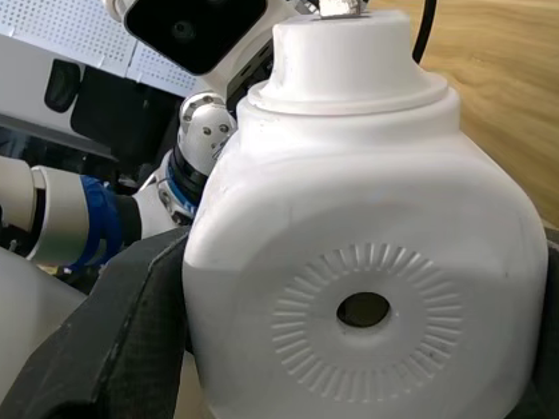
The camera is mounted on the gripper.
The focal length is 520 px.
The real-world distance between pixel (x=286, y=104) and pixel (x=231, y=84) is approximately 12.0 cm.
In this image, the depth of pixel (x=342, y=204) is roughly 7.4 cm.
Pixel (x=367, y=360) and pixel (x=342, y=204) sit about 2.9 cm from each other.
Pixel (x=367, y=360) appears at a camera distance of 8.7 cm.
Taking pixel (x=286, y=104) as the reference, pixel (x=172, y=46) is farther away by 10.3 cm.
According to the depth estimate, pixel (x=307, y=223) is 7.5 cm from the camera.
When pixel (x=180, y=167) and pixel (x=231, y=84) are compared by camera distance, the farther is pixel (x=180, y=167).
